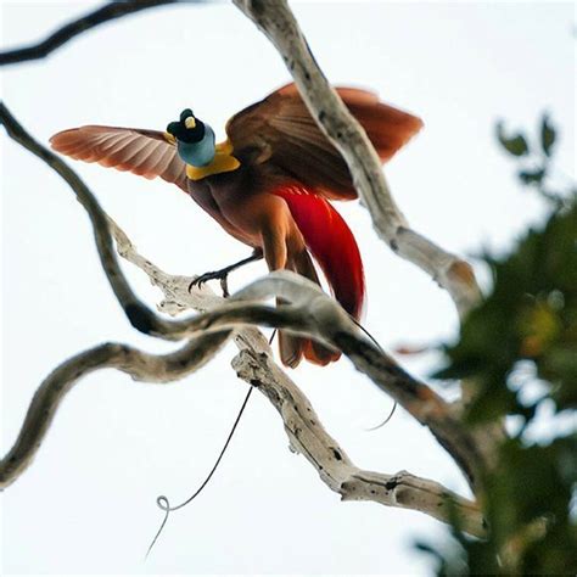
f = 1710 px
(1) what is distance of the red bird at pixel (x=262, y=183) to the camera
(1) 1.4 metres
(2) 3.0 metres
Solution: 1
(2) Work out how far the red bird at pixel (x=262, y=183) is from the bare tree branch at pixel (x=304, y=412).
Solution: 0.2 metres
